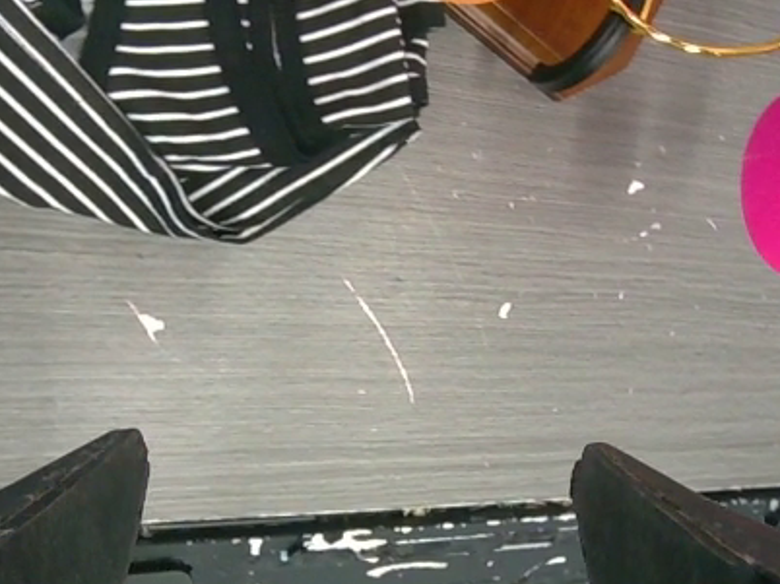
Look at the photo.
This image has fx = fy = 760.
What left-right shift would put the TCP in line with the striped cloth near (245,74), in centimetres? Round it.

Looks like 5 centimetres to the left.

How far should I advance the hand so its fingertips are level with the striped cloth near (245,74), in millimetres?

Around 217 millimetres to go.

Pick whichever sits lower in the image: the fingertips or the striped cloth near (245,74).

In the image, the fingertips appear lower than the striped cloth near (245,74).

